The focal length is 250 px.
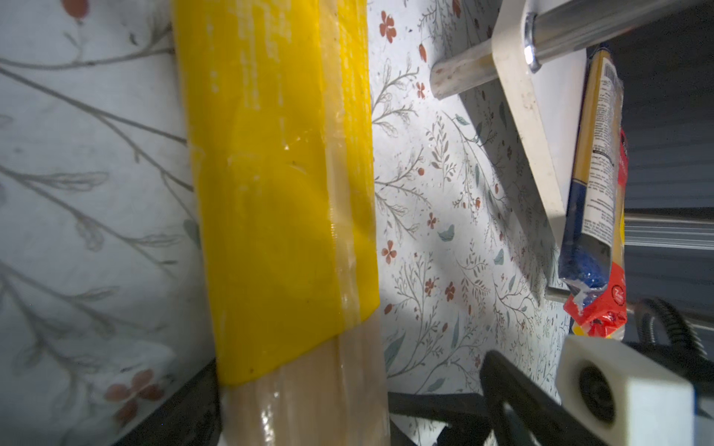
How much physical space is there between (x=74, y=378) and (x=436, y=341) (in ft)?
0.691

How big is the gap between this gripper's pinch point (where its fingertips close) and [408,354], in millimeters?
108

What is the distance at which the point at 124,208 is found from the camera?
8.1 centimetres

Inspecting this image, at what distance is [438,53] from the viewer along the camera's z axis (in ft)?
0.659

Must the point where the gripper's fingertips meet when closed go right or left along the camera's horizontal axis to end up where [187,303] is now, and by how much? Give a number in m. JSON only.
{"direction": "left", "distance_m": 0.062}

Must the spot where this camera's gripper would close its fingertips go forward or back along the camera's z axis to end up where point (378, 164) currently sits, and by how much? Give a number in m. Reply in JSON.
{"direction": "forward", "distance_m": 0.065}

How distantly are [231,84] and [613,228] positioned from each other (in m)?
0.327

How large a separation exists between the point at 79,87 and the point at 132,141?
0.017 metres

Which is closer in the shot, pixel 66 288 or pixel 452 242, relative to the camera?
pixel 66 288

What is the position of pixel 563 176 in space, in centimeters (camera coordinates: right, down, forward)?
(18.7, -4.0, 22.7)

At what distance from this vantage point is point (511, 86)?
16.0cm

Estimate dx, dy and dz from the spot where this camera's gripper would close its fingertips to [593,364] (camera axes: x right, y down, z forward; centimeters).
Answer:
(9.5, 0.2, 0.6)

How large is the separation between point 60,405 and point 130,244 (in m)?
0.046

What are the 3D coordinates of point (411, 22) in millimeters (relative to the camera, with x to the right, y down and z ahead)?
(39, -133, 177)

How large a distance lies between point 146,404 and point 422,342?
170mm

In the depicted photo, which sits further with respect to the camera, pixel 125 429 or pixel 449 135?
pixel 449 135

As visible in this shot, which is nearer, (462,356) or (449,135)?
(449,135)

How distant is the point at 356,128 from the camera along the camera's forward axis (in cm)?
10.2

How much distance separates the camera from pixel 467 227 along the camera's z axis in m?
0.245

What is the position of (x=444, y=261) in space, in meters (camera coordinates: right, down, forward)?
(0.076, 0.031, 0.219)

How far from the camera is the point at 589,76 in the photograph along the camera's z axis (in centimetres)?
28.9

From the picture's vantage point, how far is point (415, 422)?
19.5 centimetres

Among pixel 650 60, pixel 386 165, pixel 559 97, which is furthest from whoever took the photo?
pixel 650 60

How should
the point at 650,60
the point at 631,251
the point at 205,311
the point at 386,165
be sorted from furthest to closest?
the point at 631,251 > the point at 650,60 > the point at 386,165 > the point at 205,311

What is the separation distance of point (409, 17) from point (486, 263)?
23.0cm

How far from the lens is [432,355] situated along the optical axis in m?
0.209

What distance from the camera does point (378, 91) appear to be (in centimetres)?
15.7
